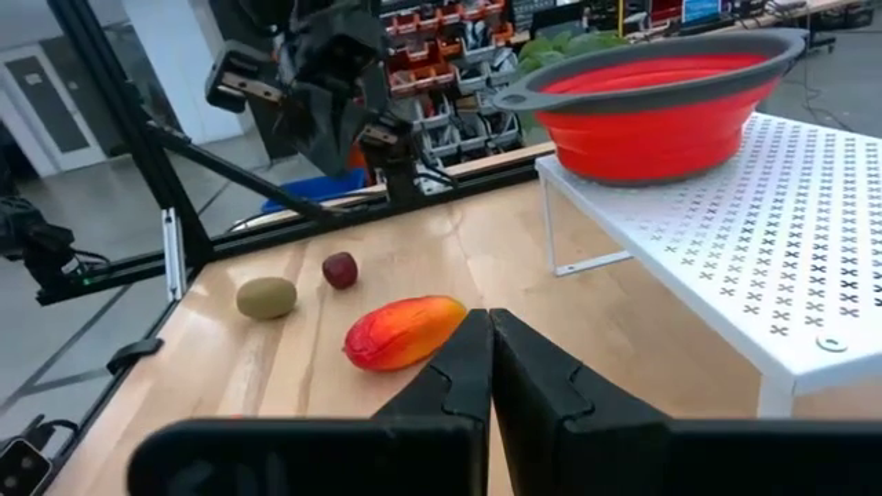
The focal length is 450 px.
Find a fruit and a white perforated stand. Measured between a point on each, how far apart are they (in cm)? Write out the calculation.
Fruit: pixel (405, 329), depth: about 40.6 cm
White perforated stand: pixel (754, 236), depth: about 25.3 cm
Gap across the image: about 22.8 cm
Depth gap = 40.6 - 25.3 = 15.3 cm
Straight-line distance = sqrt(gap across the image^2 + depth gap^2) = sqrt(22.8^2 + 15.3^2) = 27.5 cm
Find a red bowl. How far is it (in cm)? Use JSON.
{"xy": [644, 105], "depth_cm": 27.9}
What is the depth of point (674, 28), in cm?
241.5
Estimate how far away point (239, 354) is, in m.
0.50
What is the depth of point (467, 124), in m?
2.40
